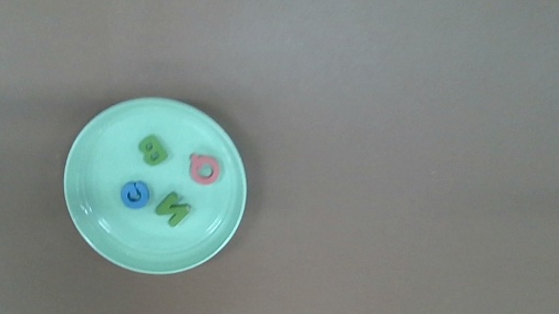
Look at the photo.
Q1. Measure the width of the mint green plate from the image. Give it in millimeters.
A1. 198 millimeters

